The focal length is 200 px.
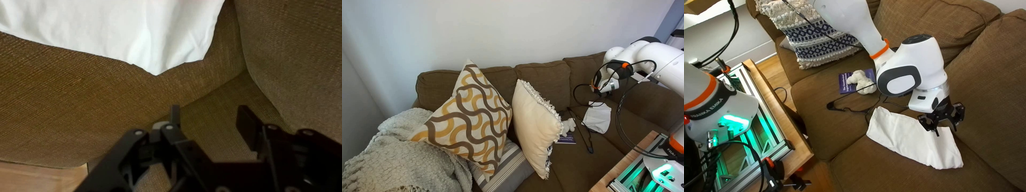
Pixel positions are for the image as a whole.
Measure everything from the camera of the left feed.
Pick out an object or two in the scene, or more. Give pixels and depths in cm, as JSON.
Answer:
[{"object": "white towel", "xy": [115, 29], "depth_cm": 27.5}]

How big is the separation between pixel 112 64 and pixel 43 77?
107 mm

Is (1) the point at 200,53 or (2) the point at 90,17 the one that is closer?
(2) the point at 90,17

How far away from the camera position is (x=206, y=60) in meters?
0.426

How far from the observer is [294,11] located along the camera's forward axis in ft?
0.701

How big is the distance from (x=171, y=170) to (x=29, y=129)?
0.391 meters

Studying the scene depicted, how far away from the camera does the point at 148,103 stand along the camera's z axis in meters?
0.468

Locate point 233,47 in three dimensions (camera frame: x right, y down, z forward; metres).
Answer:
(0.132, -0.107, 0.426)

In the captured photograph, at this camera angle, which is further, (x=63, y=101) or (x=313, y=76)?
(x=63, y=101)

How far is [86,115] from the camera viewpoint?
1.374ft

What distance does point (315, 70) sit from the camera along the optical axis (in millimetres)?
254

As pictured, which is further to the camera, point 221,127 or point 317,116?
point 221,127

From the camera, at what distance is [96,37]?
10.83 inches

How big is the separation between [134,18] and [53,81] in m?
0.174

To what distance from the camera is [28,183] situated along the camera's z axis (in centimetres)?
146.5

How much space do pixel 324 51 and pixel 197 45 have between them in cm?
17.5

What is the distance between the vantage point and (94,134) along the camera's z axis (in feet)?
1.574

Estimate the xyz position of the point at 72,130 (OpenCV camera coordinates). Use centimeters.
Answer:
(-22.4, 7.7, 43.8)
